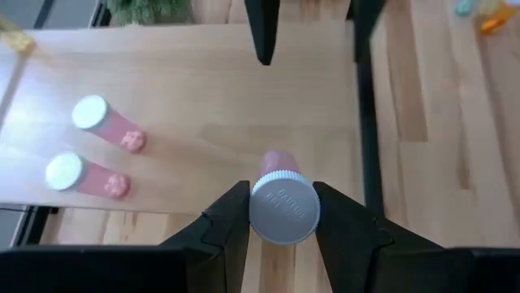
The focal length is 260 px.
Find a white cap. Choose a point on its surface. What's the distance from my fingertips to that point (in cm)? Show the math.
Where the fingertips would meet: at (286, 194), depth ≈ 11.0 cm
White cap: at (284, 202), depth ≈ 8.9 cm
Ahead = object depth - fingertip depth = 8.9 - 11.0 = -2.1 cm
Right of the fingertips ≈ -0.2 cm
Down from the fingertips ≈ -0.1 cm
Distance = √(ahead² + right² + down²) = √((-2.1)² + (-0.2)² + (-0.1)²) = 2.1 cm
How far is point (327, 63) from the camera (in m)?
0.238
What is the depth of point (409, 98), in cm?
38.0
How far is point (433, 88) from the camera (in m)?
0.383
